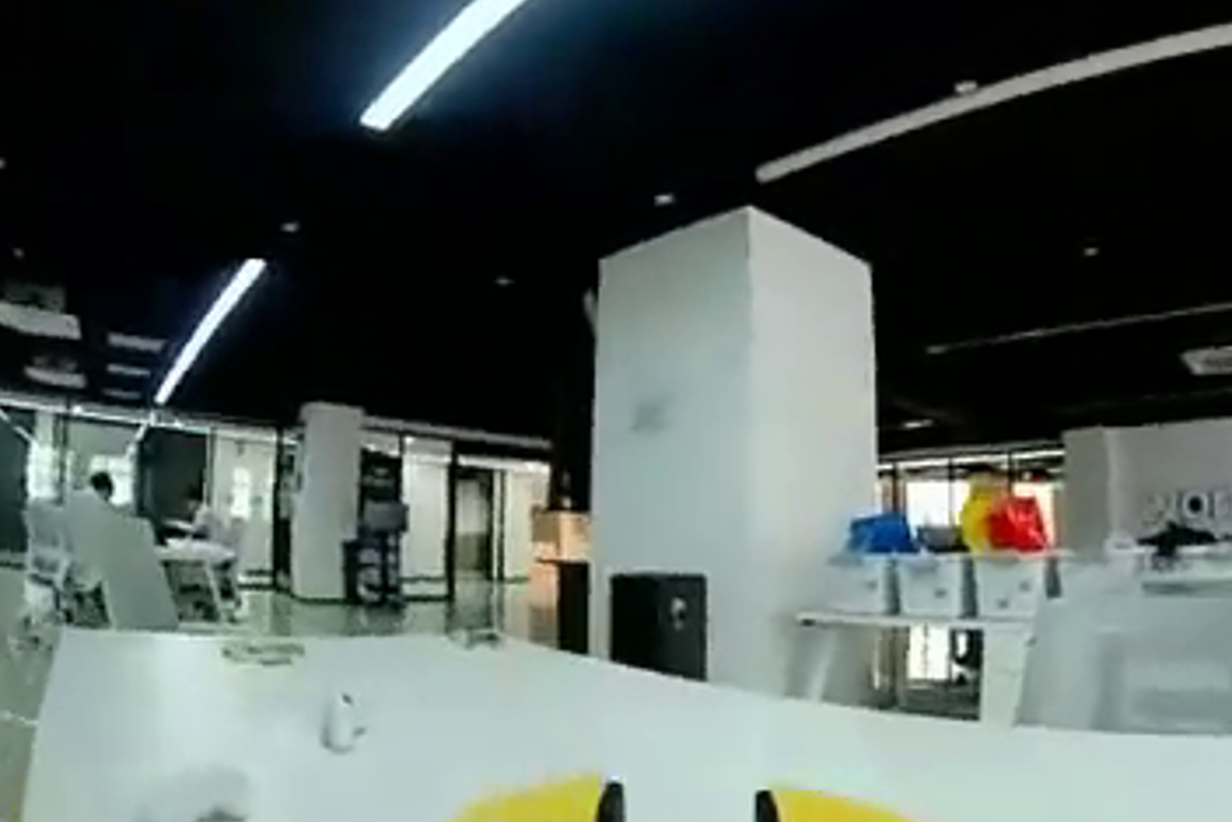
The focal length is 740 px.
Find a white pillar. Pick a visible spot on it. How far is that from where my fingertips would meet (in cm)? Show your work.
Where the fingertips would meet: pixel (749, 730), depth ~ 12.8 cm
White pillar: pixel (736, 445), depth ~ 309.3 cm
Forward = object depth - fingertip depth = 309.3 - 12.8 = 296.5 cm
Right of the fingertips ~ 19.1 cm
Down from the fingertips ~ 1.6 cm
Distance = sqrt(forward**2 + right**2 + down**2) = sqrt(296.5**2 + 19.1**2 + 1.6**2) = 297.1 cm
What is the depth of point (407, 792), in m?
0.687
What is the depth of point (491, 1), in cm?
192.6
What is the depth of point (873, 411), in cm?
375.7
